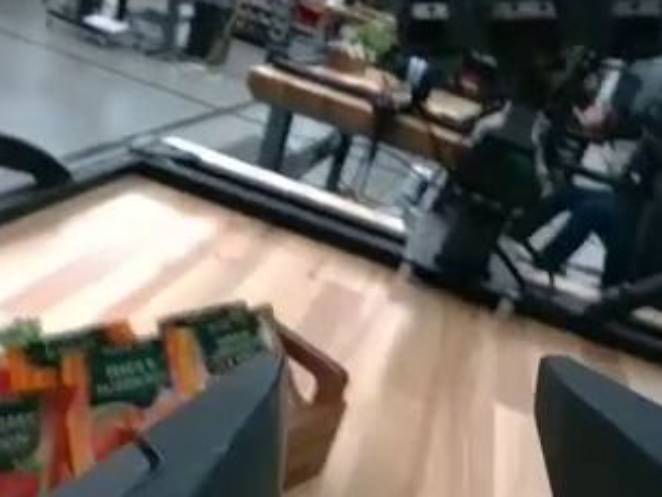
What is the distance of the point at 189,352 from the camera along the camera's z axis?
33.2 cm

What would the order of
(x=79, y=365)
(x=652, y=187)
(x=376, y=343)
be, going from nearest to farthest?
(x=79, y=365) < (x=376, y=343) < (x=652, y=187)

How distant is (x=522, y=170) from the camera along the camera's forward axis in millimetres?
667

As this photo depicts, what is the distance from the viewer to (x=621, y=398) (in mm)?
86

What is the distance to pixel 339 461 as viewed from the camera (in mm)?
412

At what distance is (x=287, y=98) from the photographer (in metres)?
1.769

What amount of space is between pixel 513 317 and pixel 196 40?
478.9 cm

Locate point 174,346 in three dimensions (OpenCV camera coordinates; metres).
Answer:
(-0.071, 0.045, 0.326)

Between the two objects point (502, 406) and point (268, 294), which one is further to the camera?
point (268, 294)

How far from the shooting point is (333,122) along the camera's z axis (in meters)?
1.743

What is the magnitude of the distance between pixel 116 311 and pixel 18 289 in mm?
65

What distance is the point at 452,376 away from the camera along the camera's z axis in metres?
0.551

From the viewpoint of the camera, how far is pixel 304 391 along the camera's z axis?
47.0 centimetres

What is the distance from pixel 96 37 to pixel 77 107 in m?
1.416

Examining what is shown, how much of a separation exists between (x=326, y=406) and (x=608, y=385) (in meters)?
0.292

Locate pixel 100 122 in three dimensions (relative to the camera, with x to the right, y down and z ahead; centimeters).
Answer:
(-125.6, -68.9, 393.7)

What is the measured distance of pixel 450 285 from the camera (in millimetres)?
717

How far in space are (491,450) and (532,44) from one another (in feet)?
0.941

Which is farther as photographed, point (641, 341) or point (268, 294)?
point (641, 341)

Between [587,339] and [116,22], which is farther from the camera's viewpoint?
[116,22]

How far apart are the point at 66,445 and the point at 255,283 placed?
0.334m

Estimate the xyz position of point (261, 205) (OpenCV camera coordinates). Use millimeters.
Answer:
(-73, -46, 762)

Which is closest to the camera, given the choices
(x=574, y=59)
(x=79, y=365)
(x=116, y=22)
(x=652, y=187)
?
(x=79, y=365)
